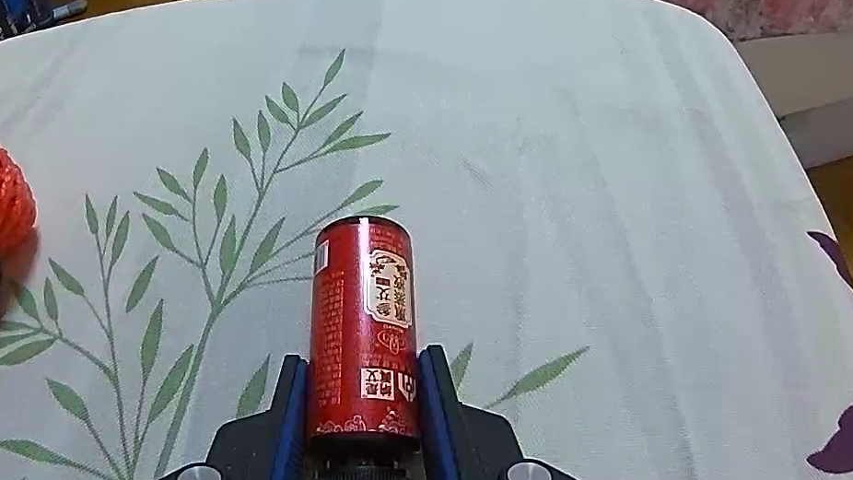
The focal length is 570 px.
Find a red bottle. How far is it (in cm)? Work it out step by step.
Position in the image: (361, 355)
Edge pixels: (310, 379), (415, 379)
Apparent span = 415 − 310 = 105 px
Actual span ≈ 2.0 cm
Depth = focal length × actual span ÷ apparent span = 570 × 2.0 ÷ 105 = 10.9 cm
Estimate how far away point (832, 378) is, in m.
0.114
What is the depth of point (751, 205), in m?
0.154
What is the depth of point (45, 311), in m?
0.153
